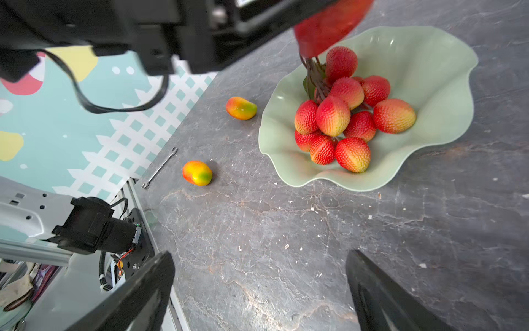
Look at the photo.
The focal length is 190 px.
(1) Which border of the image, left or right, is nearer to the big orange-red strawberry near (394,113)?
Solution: right
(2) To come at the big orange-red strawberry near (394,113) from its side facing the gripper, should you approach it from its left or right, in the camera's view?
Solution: left
